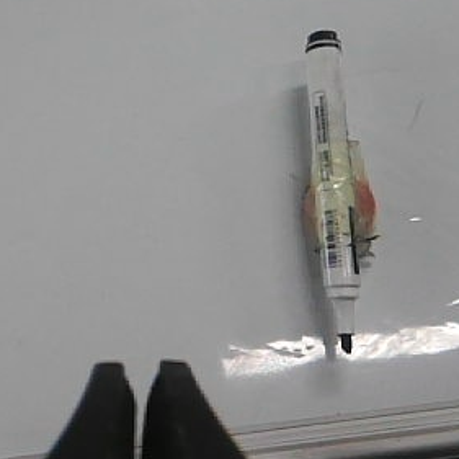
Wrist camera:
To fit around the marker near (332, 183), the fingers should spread 1.8cm.
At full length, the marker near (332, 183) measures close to 13.2cm.
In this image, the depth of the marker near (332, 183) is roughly 33.1cm.
